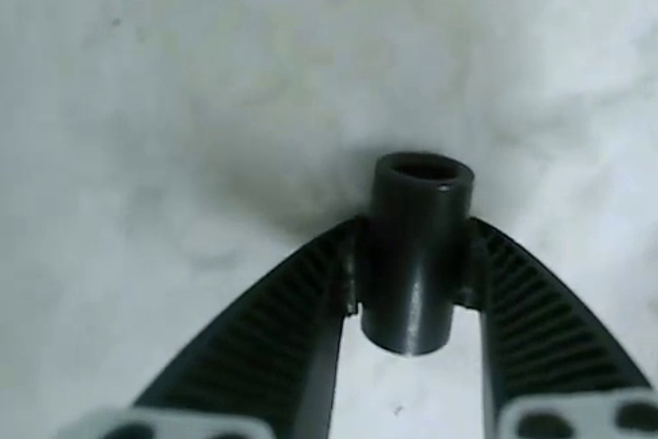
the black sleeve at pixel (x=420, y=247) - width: 2 cm
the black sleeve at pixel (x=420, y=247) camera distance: 11 cm
